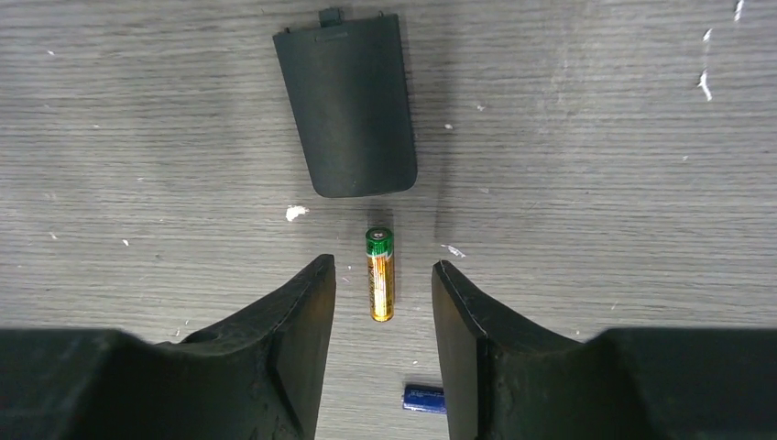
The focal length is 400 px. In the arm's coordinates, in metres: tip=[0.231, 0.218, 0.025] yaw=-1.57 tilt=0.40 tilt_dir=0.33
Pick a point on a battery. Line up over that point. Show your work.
Battery: at (378, 234)
Spot straight below the gripper: (384, 259)
Gap right in the picture ~ -0.003 m
Gap up in the picture ~ 0.008 m
Picture right, in the arm's axes = (cos(yaw), sin(yaw)) = (cos(-1.57), sin(-1.57)) = (0.001, -1.000)
Picture up, in the arm's axes = (-sin(yaw), cos(yaw)) = (1.000, 0.001)
Move = gap right * picture right + gap up * picture up = -0.003 * (0.001, -1.000) + 0.008 * (1.000, 0.001) = (0.008, 0.003) m
Target = tip + move = (0.231, 0.218) + (0.008, 0.003) = (0.239, 0.221) m
Length of the move = sqrt(0.008**2 + 0.003**2) = 0.009 m
Lined up already (within 0.02 m)? 0.009 < 0.02, so yes
